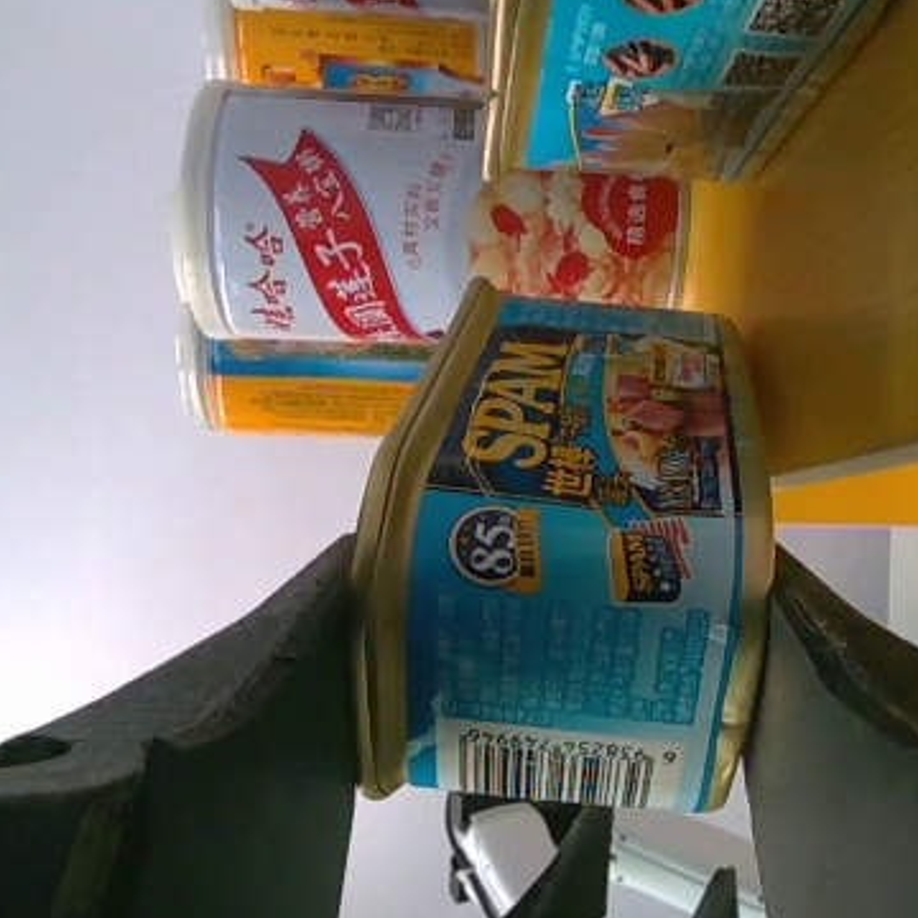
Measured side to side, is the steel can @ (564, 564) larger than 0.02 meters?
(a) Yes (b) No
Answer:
(a)
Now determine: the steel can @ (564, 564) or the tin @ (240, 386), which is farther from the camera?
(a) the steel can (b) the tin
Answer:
(b)
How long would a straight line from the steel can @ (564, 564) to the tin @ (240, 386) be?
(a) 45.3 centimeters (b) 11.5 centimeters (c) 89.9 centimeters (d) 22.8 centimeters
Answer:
(d)
